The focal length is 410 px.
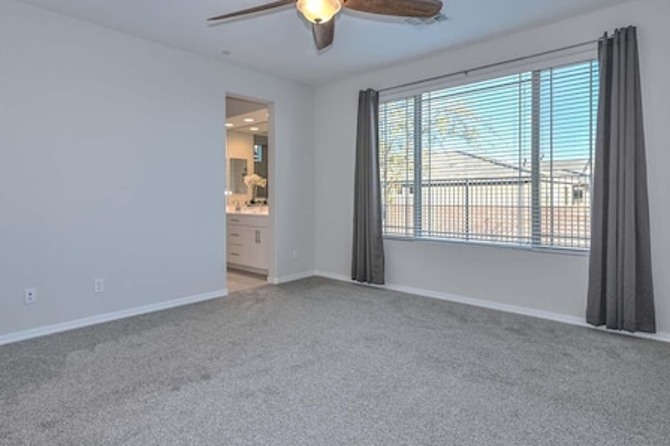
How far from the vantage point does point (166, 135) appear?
3943 millimetres

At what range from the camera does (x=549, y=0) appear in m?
3.33

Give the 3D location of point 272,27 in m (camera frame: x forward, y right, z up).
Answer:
(3.52, -0.57, 1.76)

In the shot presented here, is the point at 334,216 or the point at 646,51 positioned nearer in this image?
the point at 646,51

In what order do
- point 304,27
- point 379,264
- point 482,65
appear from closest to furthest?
point 304,27, point 482,65, point 379,264

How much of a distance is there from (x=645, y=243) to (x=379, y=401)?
2551mm

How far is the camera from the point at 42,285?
316 centimetres

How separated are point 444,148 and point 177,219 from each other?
9.79 feet

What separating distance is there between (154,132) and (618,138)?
4049 millimetres

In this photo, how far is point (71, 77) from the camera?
3.23 metres

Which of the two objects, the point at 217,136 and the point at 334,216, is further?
the point at 334,216

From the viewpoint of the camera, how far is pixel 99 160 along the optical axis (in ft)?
11.3

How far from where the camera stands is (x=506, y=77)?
412 cm

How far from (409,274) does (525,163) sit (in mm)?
1728

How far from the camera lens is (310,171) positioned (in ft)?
18.5

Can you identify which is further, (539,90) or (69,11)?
(539,90)

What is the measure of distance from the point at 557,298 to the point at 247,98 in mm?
3823

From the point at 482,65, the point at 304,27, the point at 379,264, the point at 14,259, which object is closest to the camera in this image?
the point at 14,259

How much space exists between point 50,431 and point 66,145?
232 centimetres

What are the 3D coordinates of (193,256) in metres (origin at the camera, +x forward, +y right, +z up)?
(4.25, -1.52, -0.35)

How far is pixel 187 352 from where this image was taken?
292 cm

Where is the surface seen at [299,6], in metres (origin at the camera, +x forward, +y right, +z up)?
(2.29, -0.21, 1.26)

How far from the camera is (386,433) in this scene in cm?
206
